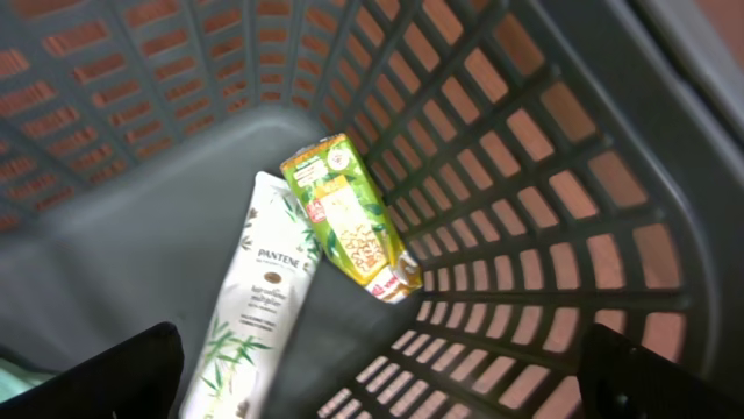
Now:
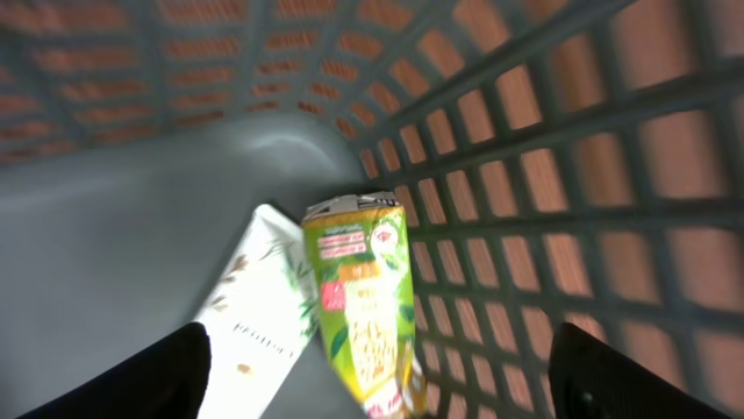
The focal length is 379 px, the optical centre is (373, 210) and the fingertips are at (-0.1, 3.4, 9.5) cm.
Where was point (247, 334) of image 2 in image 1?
[268, 256]
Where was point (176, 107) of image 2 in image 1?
[179, 119]
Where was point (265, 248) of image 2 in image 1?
[268, 199]
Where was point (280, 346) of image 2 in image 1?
[295, 258]
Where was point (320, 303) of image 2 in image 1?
[309, 217]
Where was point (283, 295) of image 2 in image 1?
[288, 226]
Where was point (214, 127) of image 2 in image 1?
[211, 130]
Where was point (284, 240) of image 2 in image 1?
[281, 193]
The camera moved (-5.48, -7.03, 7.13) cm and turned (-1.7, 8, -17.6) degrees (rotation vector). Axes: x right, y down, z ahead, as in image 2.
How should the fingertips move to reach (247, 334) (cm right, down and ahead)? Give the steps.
In image 1: (268, 256)
Lens distortion: small
Corrected for the turn = (268, 256) rotated by (1.7, -8, 17.6) degrees = (201, 203)
Parallax in y = 203 - 334 = -131 px
Pixels from centre = 203 - 210 = -7 px
Depth = (focal length × move down - pixels from centre × move ahead) / parallax = (379 × (-7.03) - (-7) × 7.13) / (-131) = (-2664.37 - (-49.91)) / (-131) = -2614.46 / (-131) = 20.0 cm
Right of the camera = (x - centre x) × depth / focal length = (247 - 373) × 20.0 / 379 = -6.6 cm
Down from the camera = (y - centre y) × depth / focal length = (334 - 210) × 20.0 / 379 = 6.5 cm
From the fingertips = (right, down, depth) - fingertips = (-6.6, 6.5, 20.0) - (-0.1, 3.4, 9.5) = (-6.5, 3.1, 10.5) cm
Between the fingers? no
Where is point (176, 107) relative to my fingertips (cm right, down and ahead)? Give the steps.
In image 1: (179, 119)
Lens distortion: small
Corrected for the turn = (179, 119) rotated by (1.7, -8, 17.6) degrees = (148, 31)
Parallax in y = 31 - 107 = -76 px
Pixels from centre = 31 - 210 = -179 px
Depth = (focal length × move down - pixels from centre × move ahead) / parallax = (379 × (-7.03) - (-179) × 7.13) / (-76) = (-2664.37 - (-1276.27)) / (-76) = -1388.1 / (-76) = 18.3 cm
Right of the camera = (x - centre x) × depth / focal length = (176 - 373) × 18.3 / 379 = -9.5 cm
Down from the camera = (y - centre y) × depth / focal length = (107 - 210) × 18.3 / 379 = -5.0 cm
From the fingertips = (right, down, depth) - fingertips = (-9.5, -5.0, 18.3) - (-0.1, 3.4, 9.5) = (-9.4, -8.4, 8.8) cm
Between the fingers? no
